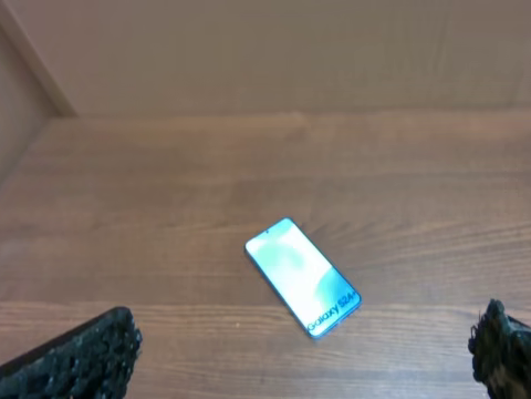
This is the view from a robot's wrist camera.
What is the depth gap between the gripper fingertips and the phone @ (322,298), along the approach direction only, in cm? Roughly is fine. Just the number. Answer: 26
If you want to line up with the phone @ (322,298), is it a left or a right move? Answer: right
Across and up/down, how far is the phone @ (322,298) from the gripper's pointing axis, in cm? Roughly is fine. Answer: right by 1, down by 22
